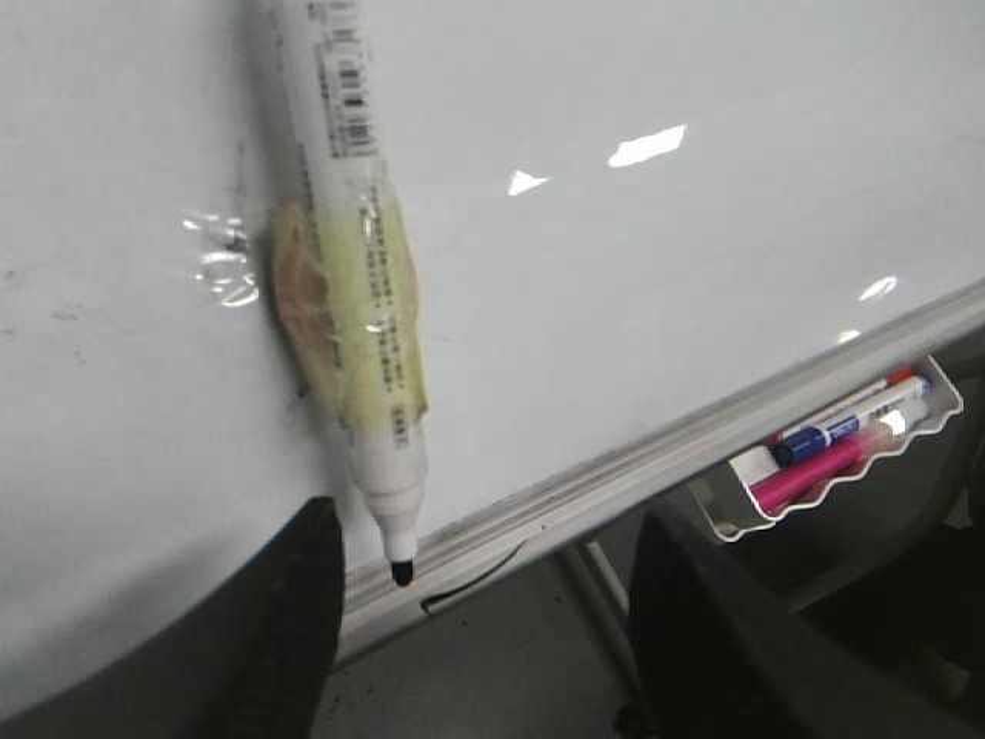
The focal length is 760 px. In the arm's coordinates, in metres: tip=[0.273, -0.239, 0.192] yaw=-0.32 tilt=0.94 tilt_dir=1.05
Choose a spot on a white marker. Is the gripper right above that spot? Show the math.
White marker: at (356, 291)
Going straight down, the gripper lands at: (386, 646)
Offset right in the picture ≈ -0.025 m
Offset up in the picture ≈ 0.049 m
Picture right, in the arm's axes = (cos(yaw), sin(yaw)) = (cos(-0.32), sin(-0.32)) = (0.949, -0.315)
Picture up, in the arm's axes = (-sin(yaw), cos(yaw)) = (0.315, 0.949)
Move = offset right × picture right + offset up × picture up = -0.025 × (0.949, -0.315) + 0.049 × (0.315, 0.949) = (-0.008, 0.054) m
Goal = tip + move = (0.273, -0.239) + (-0.008, 0.054) = (0.265, -0.185) m
Length of the move = √((-0.008)² + 0.054²) = 0.055 m
Lined up (within 0.02 m)? 0.055 ≥ 0.02, so no
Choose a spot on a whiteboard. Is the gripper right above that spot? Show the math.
Whiteboard: at (647, 291)
Going straight down, the gripper lands at: (386, 646)
Offset right in the picture ≈ 0.058 m
Offset up in the picture ≈ 0.091 m
Picture right, in the arm's axes = (cos(yaw), sin(yaw)) = (cos(-0.32), sin(-0.32)) = (0.949, -0.315)
Picture up, in the arm's axes = (-sin(yaw), cos(yaw)) = (0.315, 0.949)
Move = offset right × picture right + offset up × picture up = 0.058 × (0.949, -0.315) + 0.091 × (0.315, 0.949) = (0.084, 0.068) m
Goal = tip + move = (0.273, -0.239) + (0.084, 0.068) = (0.357, -0.171) m
Length of the move = √(0.084² + 0.068²) = 0.108 m
Lined up (within 0.02 m)? 0.108 ≥ 0.02, so no
